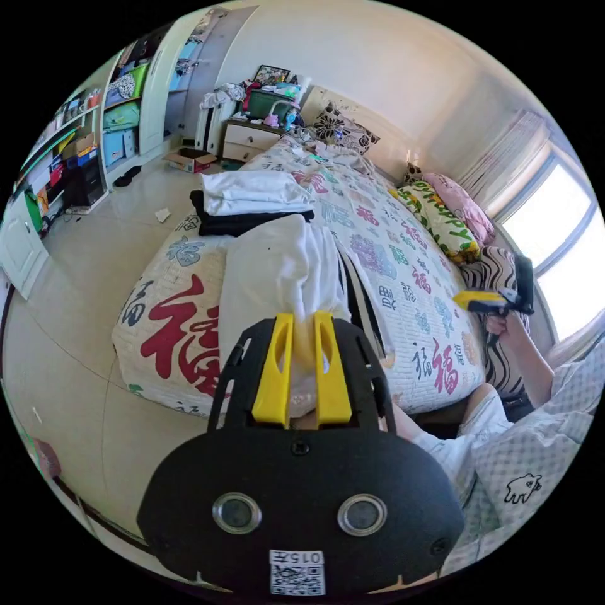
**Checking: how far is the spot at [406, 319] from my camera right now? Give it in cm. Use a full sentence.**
The estimated depth of the spot at [406, 319] from the camera is 43.3cm.

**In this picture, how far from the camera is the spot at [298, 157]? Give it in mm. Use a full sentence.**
The spot at [298, 157] lies at roughly 773mm from the camera.

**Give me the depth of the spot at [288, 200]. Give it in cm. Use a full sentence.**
The depth of the spot at [288, 200] is 36.1cm.

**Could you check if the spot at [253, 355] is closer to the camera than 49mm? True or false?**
false

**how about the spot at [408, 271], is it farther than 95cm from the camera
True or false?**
false

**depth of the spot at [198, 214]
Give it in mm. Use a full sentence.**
Measured from the camera, the spot at [198, 214] is 273mm away.

